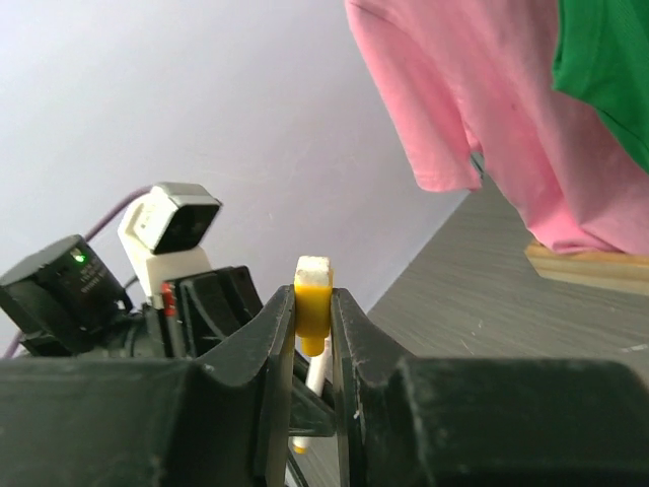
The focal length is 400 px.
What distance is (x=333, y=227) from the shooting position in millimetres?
799

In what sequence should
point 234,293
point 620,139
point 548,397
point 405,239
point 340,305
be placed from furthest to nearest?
1. point 405,239
2. point 620,139
3. point 234,293
4. point 340,305
5. point 548,397

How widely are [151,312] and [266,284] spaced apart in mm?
518

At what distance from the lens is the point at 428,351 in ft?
1.960

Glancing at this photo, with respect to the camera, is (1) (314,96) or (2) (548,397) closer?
(2) (548,397)

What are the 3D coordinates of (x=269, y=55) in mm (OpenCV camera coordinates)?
(-89, -345, 710)

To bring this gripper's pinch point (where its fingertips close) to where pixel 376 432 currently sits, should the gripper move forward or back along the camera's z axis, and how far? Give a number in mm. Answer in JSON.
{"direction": "back", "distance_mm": 96}

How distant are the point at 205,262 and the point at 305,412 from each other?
12.3 centimetres

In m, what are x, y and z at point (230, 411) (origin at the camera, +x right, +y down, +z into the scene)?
(-0.011, 0.020, 0.048)

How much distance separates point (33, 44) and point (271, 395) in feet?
2.401

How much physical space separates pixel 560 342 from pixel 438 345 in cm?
17.0

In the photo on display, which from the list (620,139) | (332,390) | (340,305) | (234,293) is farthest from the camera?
(620,139)

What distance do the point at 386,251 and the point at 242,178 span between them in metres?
0.339

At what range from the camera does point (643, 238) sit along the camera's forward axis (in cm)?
42.9

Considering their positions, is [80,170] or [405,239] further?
[405,239]

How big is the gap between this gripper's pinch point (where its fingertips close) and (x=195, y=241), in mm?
147

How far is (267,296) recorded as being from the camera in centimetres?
76.3

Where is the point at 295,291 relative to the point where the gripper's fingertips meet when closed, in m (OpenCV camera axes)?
(-0.006, -0.003, -0.016)

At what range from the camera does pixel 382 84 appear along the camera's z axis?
1.278 ft

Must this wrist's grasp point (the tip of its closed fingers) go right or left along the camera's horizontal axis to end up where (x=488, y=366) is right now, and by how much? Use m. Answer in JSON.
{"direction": "right", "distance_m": 0.017}

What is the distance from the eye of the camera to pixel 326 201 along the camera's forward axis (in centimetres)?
78.6

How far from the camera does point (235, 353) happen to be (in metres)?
0.084

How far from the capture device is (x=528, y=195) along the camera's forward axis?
0.466m

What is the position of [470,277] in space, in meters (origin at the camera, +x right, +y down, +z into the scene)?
(0.248, 0.048, 0.653)

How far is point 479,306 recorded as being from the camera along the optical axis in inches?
23.40

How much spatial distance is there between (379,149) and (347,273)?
262 millimetres

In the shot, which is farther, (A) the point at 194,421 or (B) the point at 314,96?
(B) the point at 314,96
